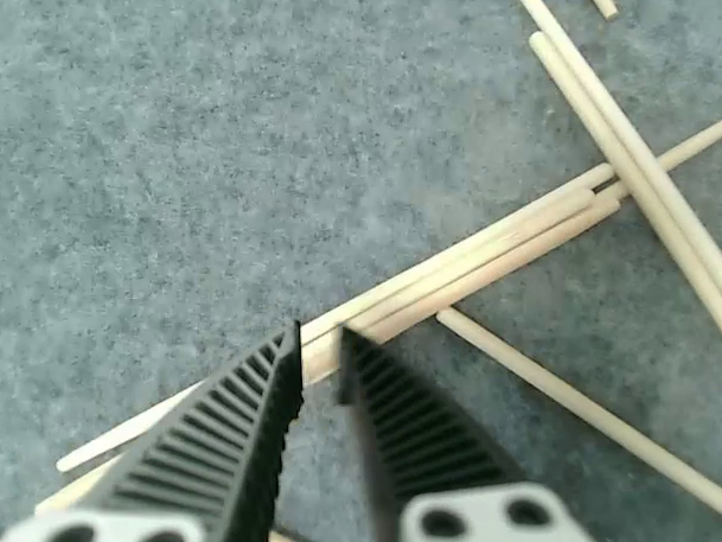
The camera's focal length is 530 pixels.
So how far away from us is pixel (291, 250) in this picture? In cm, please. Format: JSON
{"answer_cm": 17.8}
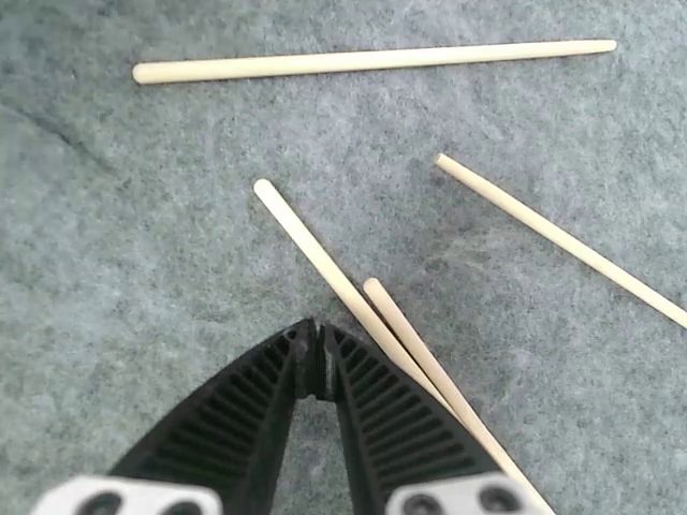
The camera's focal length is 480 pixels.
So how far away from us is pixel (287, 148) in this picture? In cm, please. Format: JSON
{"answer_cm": 15.8}
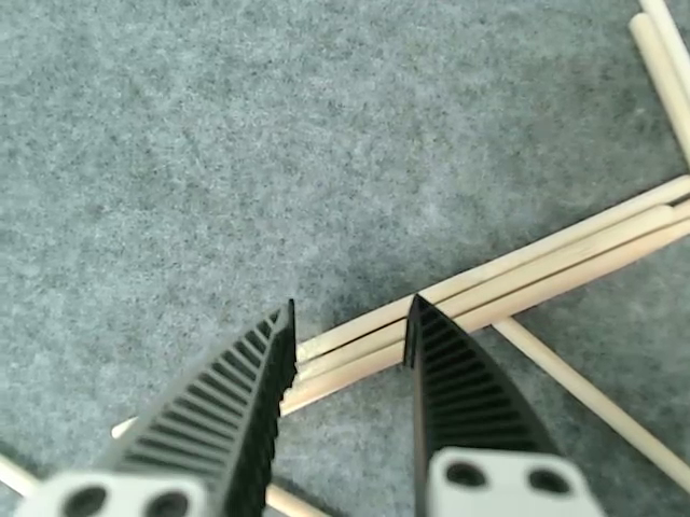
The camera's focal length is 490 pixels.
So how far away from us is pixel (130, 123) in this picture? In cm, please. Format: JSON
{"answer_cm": 16.5}
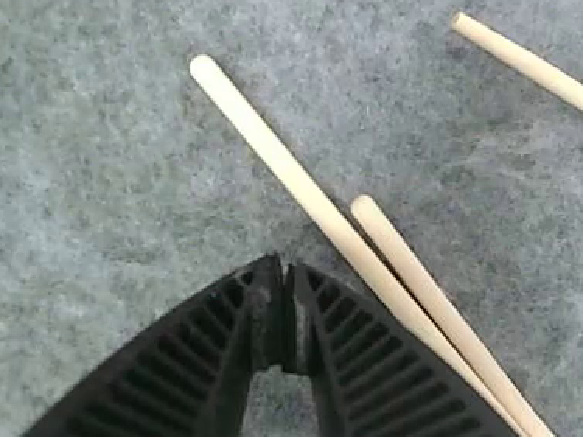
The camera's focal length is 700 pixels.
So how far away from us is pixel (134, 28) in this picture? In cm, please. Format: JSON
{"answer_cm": 14.9}
